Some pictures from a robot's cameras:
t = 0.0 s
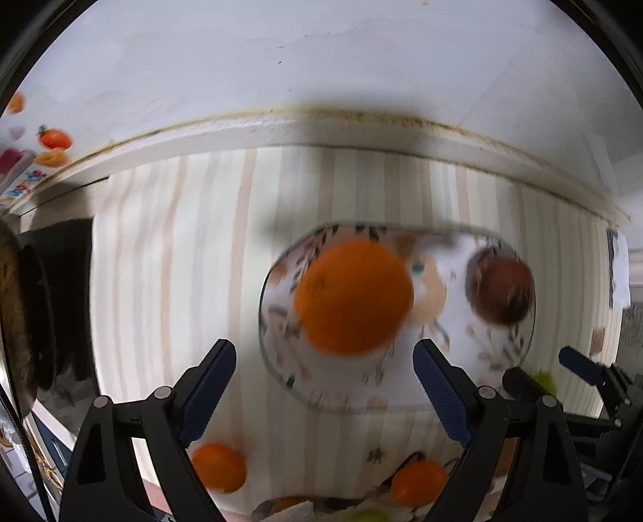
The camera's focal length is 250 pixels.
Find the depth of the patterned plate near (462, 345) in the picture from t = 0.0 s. 0.226 meters
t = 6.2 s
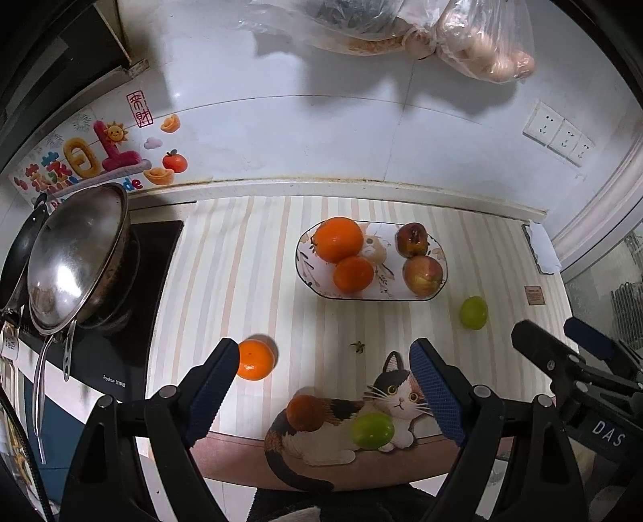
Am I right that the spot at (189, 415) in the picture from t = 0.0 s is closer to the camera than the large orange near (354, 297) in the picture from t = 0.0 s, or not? yep
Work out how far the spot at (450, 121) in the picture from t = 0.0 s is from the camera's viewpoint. 0.189 meters
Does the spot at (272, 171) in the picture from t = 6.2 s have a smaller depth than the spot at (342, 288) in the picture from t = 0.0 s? nope
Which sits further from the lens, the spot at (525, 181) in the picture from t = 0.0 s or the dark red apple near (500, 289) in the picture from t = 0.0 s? the spot at (525, 181) in the picture from t = 0.0 s
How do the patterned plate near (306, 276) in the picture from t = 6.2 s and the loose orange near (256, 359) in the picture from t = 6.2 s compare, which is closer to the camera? the loose orange
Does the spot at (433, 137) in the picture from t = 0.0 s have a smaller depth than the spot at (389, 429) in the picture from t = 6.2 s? yep
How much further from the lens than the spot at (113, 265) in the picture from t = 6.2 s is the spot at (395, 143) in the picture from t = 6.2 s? 0.116 meters
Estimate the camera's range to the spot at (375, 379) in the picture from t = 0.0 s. 0.232 meters
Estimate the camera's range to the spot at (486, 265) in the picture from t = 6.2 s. 0.457 meters
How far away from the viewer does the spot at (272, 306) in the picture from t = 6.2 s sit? 0.403 meters
